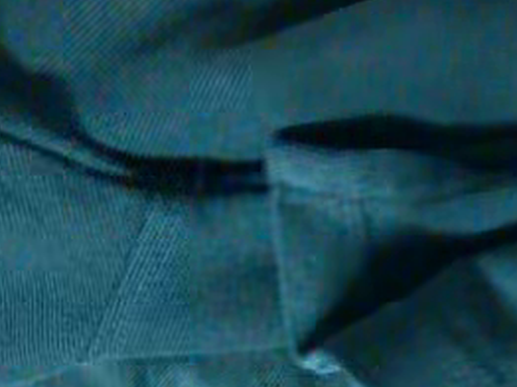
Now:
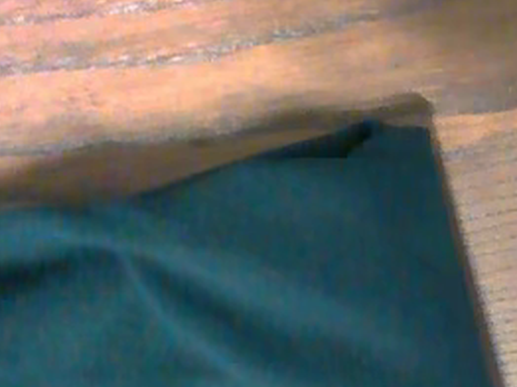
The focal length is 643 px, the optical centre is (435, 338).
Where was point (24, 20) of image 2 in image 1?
out of view
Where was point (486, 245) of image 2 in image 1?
out of view
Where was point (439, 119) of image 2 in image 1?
out of view
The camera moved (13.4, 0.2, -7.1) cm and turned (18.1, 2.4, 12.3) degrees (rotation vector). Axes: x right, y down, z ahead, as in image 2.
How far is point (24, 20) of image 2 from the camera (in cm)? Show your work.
Same point in image 1: out of view, so can't triangulate
Depth by eye ≈ 20.0 cm
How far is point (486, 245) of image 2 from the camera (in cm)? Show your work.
Same point in image 1: out of view, so can't triangulate
Depth by eye ≈ 22.1 cm
